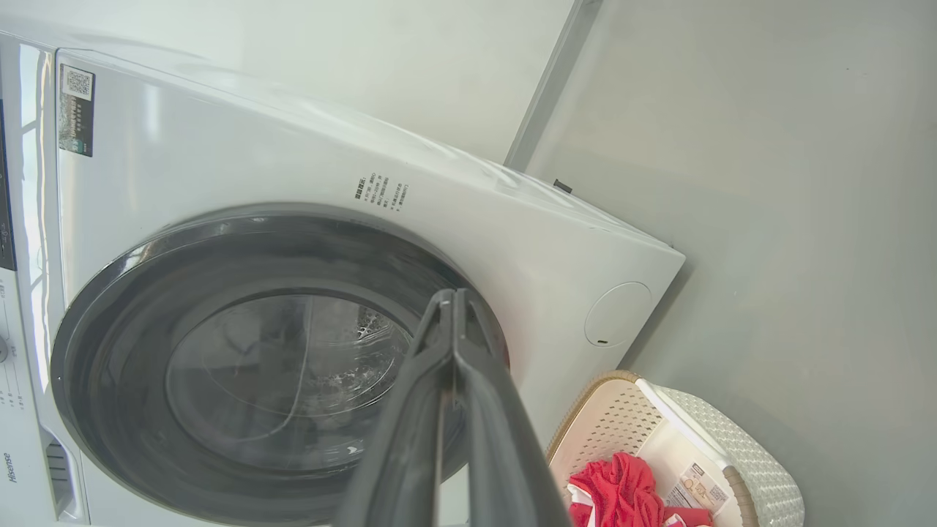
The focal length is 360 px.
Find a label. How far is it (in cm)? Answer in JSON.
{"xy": [76, 81], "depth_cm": 25.0}
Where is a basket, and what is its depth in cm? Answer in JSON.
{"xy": [635, 418], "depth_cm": 48.8}
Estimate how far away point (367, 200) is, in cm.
34.7
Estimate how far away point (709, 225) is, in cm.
51.1
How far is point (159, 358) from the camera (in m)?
0.357
